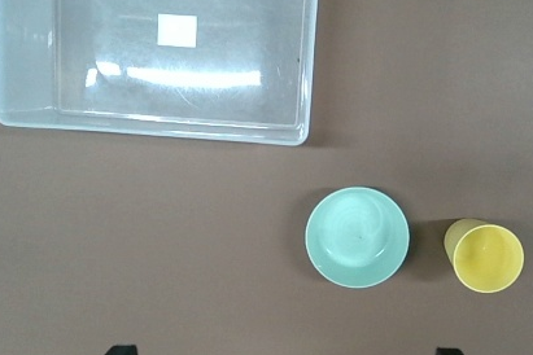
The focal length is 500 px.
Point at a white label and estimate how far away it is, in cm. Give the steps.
Location: (177, 27)
Edges: (159, 30), (196, 32)
Size in the image = sqrt((196 - 159)**2 + (32 - 30)**2) = 37 px
Actual size ~ 4.4 cm
Distance from the camera = focal length * actual size / size in the image = 500 * 4.4 / 37 = 59.5 cm
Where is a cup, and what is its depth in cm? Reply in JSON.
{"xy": [485, 253], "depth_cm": 60.4}
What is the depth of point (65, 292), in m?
0.63
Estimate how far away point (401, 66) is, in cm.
59.0
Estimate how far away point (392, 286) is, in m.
0.63
